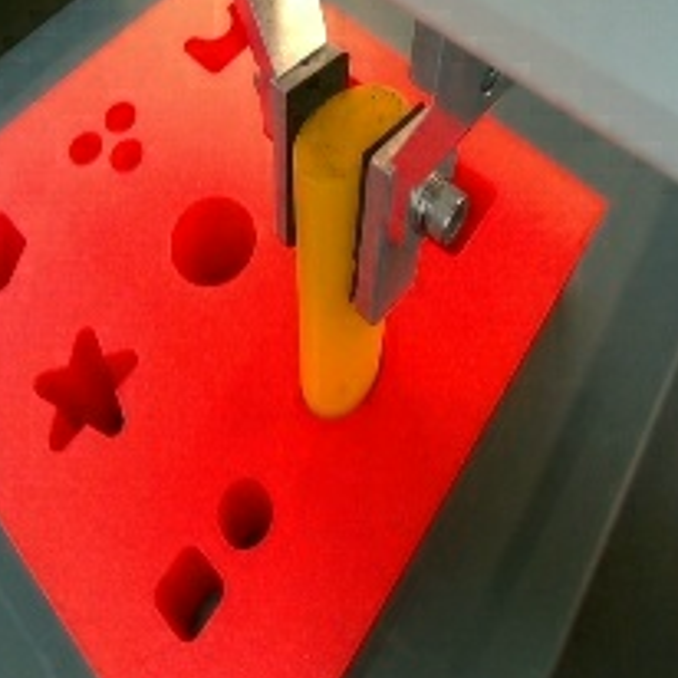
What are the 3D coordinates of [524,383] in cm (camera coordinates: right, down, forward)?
(8.7, 1.6, 24.6)

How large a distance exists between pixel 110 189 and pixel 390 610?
177mm

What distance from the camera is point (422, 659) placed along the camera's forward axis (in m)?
0.197

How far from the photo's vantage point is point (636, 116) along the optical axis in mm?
66

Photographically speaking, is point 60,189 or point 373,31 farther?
point 373,31

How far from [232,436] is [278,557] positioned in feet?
0.117

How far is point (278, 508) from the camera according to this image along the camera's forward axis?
0.552 feet

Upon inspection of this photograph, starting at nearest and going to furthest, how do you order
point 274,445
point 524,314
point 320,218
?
point 320,218
point 274,445
point 524,314

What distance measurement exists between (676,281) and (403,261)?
0.207 metres

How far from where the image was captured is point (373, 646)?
7.80 inches

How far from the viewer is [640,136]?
67 millimetres

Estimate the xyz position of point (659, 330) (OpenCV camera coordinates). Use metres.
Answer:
(0.158, -0.003, 0.261)

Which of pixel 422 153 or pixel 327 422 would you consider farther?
pixel 327 422

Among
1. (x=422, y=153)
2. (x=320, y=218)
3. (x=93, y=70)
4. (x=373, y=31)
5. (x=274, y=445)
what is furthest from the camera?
(x=373, y=31)

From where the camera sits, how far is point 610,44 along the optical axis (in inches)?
2.53

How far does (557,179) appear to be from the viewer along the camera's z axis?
0.230 metres

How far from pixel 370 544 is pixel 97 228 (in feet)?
0.480

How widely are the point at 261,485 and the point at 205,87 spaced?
0.500ft

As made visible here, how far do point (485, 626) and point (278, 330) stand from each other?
0.391 feet

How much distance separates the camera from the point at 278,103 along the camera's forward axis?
12.6cm

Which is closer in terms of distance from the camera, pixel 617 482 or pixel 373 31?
pixel 617 482

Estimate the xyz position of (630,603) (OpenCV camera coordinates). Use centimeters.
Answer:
(11.2, 7.7, 20.2)

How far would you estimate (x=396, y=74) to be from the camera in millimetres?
253
